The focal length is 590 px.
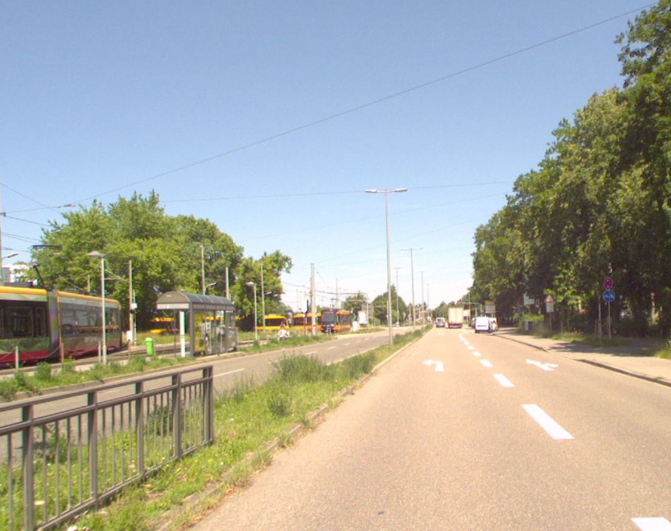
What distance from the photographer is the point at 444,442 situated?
7036 millimetres

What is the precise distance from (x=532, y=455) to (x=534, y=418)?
246 centimetres

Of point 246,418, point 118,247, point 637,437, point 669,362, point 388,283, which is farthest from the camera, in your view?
point 118,247

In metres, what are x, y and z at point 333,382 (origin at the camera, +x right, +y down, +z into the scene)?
(0.03, 2.64, 13.46)

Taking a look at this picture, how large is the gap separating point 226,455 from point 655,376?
11145 mm

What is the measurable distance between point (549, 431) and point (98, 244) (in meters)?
83.0

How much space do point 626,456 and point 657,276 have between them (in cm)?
2995

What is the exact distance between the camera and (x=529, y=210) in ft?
174

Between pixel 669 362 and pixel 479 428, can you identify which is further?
pixel 669 362

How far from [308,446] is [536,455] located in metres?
2.73

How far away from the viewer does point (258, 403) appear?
10.4m

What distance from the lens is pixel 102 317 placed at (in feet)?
70.2

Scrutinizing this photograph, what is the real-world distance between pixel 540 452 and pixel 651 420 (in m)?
2.76

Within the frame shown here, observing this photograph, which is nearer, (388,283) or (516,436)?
(516,436)

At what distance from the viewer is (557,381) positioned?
13.5 m

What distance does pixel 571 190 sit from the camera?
37499 mm

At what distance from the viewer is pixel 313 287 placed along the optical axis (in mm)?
58926

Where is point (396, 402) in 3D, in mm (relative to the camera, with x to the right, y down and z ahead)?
(1181, 2525, 10814)

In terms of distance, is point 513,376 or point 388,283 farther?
point 388,283

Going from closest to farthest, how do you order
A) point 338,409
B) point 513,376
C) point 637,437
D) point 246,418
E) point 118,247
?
1. point 637,437
2. point 246,418
3. point 338,409
4. point 513,376
5. point 118,247

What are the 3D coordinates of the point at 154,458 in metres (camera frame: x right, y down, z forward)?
(-1.65, 1.80, 5.73)

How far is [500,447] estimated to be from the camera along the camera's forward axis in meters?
6.63

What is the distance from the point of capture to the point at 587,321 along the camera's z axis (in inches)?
2060
